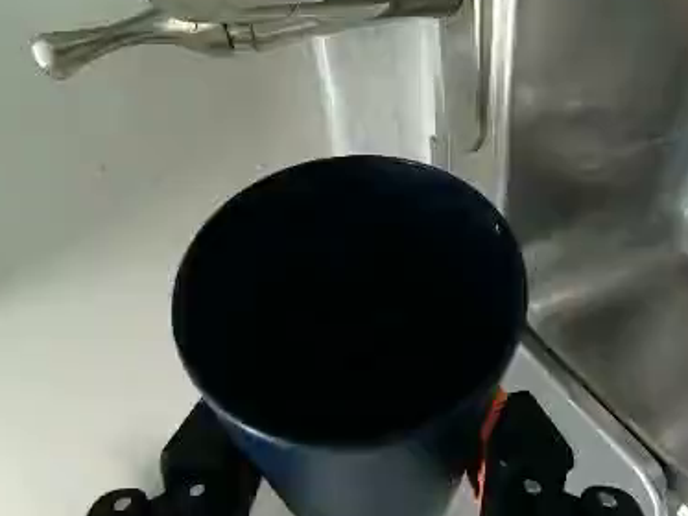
(1) Pixel (661, 384) — depth in centimeters?
Solution: 31.8 cm
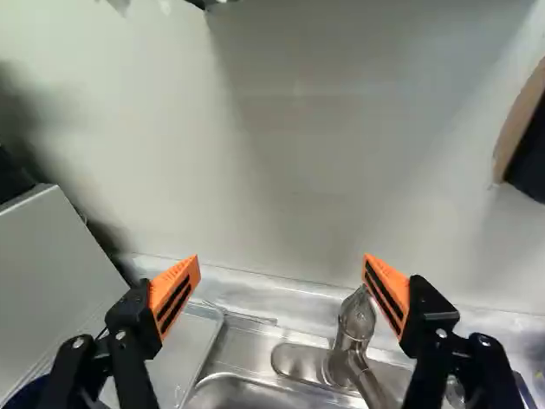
(2) Pixel (249, 39) — depth in centimeters?
Solution: 23.2 cm
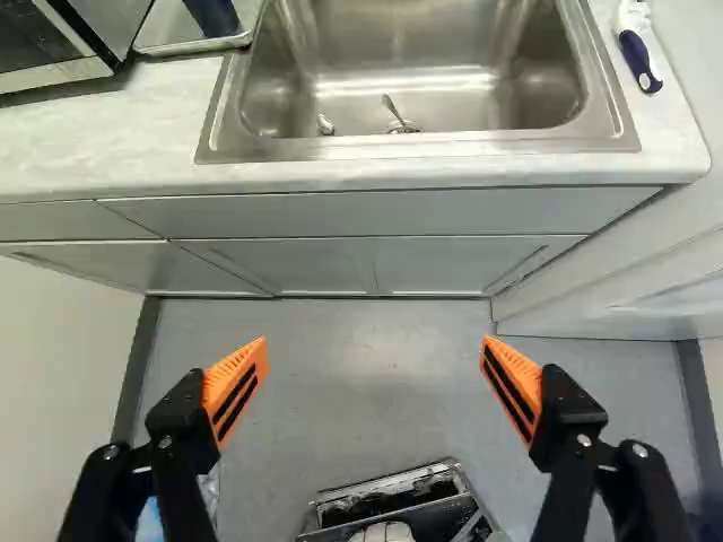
(3) Pixel (598, 254) — depth in centimeters?
Solution: 54.6 cm
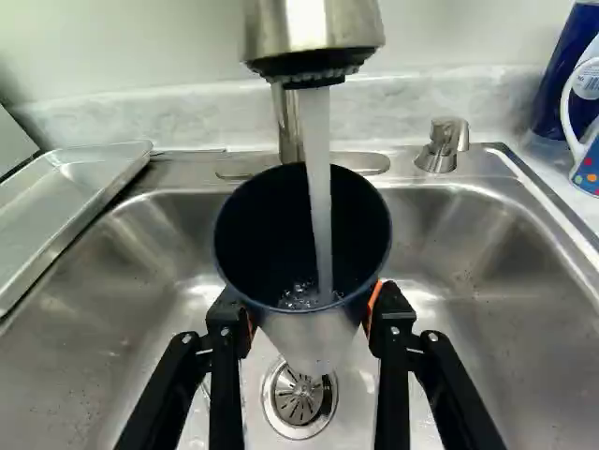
(4) The faucet @ (314, 27) — depth in centimeters?
Solution: 6.1 cm
